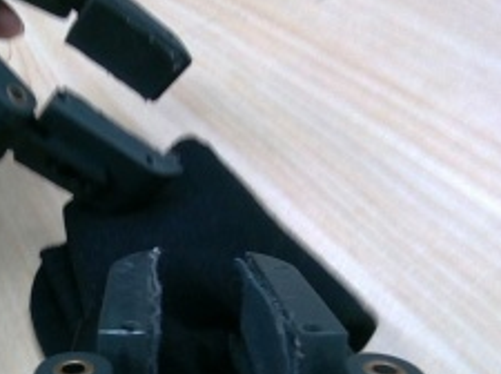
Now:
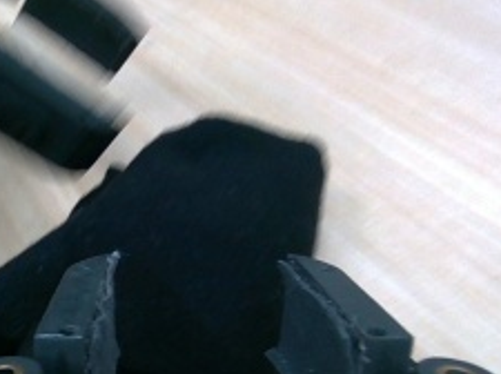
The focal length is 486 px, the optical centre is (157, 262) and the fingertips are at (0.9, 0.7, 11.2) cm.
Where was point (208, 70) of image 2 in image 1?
[233, 90]
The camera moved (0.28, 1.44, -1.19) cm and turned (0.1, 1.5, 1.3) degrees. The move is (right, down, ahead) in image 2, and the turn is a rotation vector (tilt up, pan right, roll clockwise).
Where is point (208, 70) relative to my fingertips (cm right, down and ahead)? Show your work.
Match in image 1: (233, 90)
Lens distortion: small
With the camera's turn undone = (233, 90) rotated by (-0.1, -1.5, -1.3) degrees = (216, 90)
Shift in y = 90 - 70 = 20 px
Pixels from centre = 90 - 262 = -172 px
Depth = (focal length × move down - pixels from centre × move ahead) / shift = (486 × 1.44 - (-172) × (-1.19)) / 20 = (699.84 - 204.68) / 20 = 495.16 / 20 = 24.8 cm
Right of the camera = (x - centre x) × depth / focal length = (208 - 157) × 24.8 / 486 = 2.6 cm
Down from the camera = (y - centre y) × depth / focal length = (70 - 262) × 24.8 / 486 = -9.8 cm
Offset = (right, down, depth) - fingertips = (2.6, -9.8, 24.8) - (0.9, 0.7, 11.2) = (1.7, -10.5, 13.6) cm
Between the fingers? no
